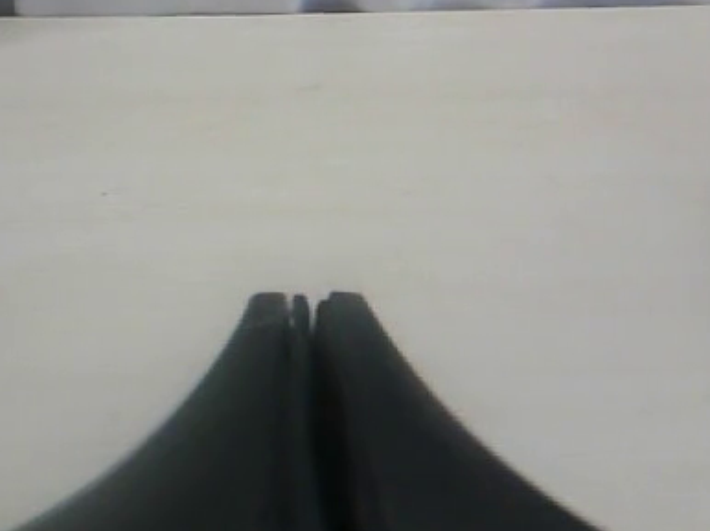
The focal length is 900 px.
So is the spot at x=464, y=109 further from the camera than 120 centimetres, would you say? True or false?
False
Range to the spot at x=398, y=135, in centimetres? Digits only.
54.6
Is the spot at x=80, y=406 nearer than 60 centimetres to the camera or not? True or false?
True
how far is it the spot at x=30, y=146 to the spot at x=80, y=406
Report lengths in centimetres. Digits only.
21.3
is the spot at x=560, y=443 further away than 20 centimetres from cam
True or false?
True
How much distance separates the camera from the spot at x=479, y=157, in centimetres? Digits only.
53.0
